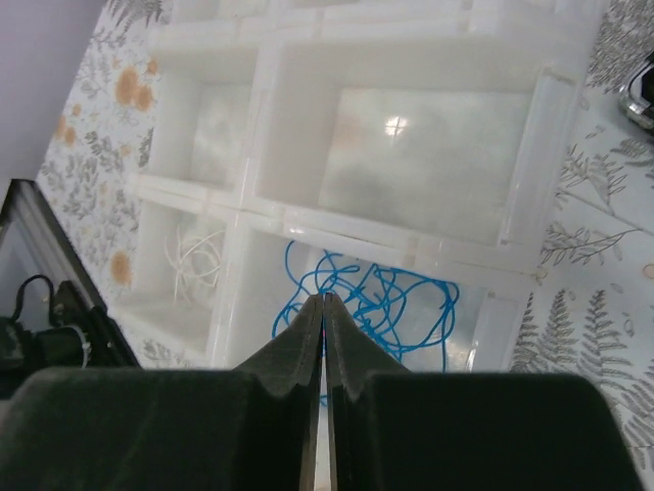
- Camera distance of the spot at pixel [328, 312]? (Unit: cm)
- Around 11.9 cm
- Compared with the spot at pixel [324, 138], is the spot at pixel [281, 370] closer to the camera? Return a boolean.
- True
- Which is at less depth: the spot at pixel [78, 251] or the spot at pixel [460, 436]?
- The spot at pixel [460, 436]
